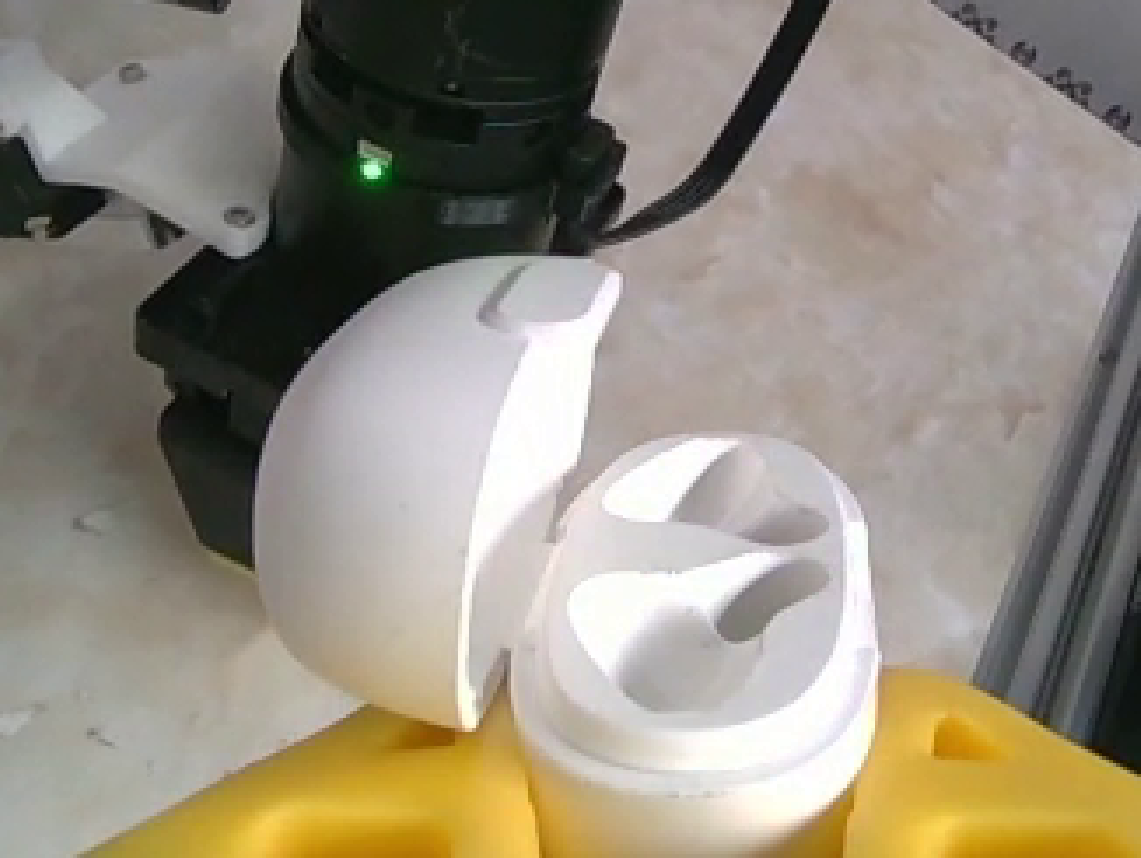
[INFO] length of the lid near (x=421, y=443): 2.7 cm
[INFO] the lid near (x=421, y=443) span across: 1.6 cm
